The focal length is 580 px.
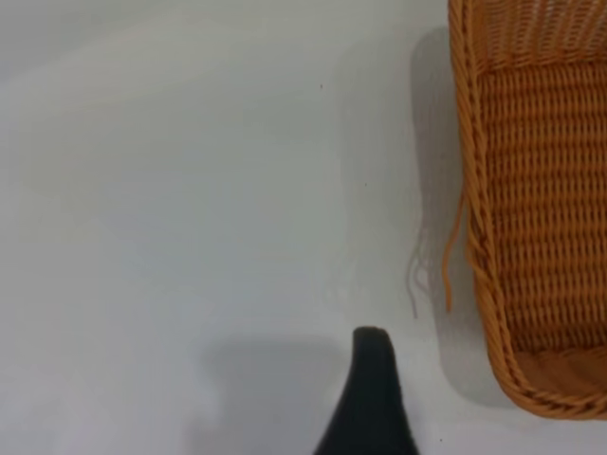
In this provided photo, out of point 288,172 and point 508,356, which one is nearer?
point 508,356

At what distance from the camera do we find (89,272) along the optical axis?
457mm

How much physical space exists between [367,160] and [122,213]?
202mm

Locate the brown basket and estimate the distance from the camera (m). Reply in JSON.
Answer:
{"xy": [542, 189], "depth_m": 0.453}

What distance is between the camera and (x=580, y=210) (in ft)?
1.478

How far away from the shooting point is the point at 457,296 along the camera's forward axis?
44.8cm

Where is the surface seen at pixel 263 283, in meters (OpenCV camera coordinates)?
(-0.037, 0.039, 0.453)

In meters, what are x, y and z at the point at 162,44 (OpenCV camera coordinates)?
(-0.127, -0.165, 0.505)

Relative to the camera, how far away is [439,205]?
466mm

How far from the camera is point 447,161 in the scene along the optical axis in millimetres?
474

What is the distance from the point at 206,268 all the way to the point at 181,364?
0.075 m

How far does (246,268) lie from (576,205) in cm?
26.0

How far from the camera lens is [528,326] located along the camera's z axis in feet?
1.418

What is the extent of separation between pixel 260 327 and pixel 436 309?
136mm

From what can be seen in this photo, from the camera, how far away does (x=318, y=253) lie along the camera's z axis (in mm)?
458

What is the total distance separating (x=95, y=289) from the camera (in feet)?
1.488

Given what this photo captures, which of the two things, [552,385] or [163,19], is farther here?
[163,19]
